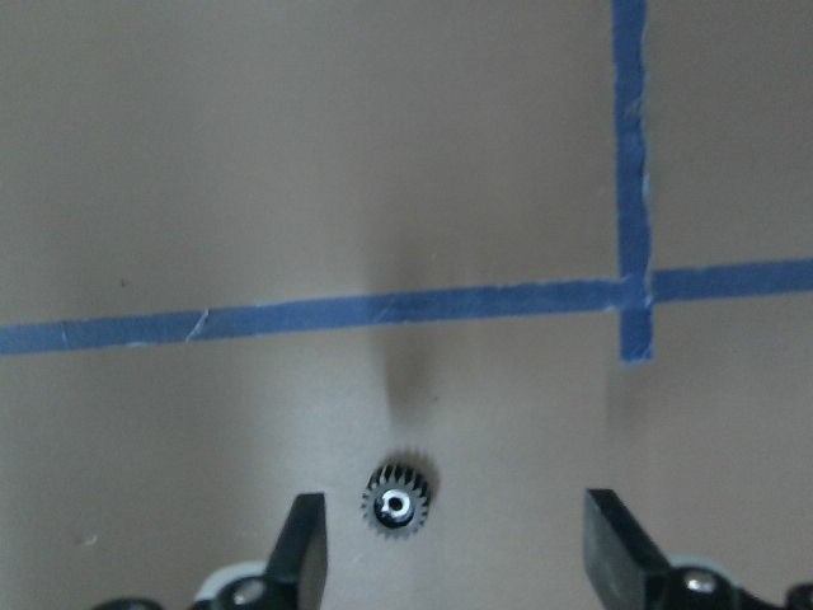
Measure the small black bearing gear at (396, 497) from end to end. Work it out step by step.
Actual size ≈ 2.5 cm
Endpoints: (396, 464), (396, 536)
Apparent size = 536 - 464 = 72 px
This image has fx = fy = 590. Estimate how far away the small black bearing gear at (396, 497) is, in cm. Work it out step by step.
Depth = focal length · actual size / apparent size = 590 · 2.5 / 72 = 20.5 cm
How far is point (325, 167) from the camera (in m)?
0.184
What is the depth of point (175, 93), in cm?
18.5
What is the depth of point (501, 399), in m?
0.189
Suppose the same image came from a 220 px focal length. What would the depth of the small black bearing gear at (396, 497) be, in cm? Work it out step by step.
Depth = focal length · actual size / apparent size = 220 · 2.5 / 72 = 7.6 cm
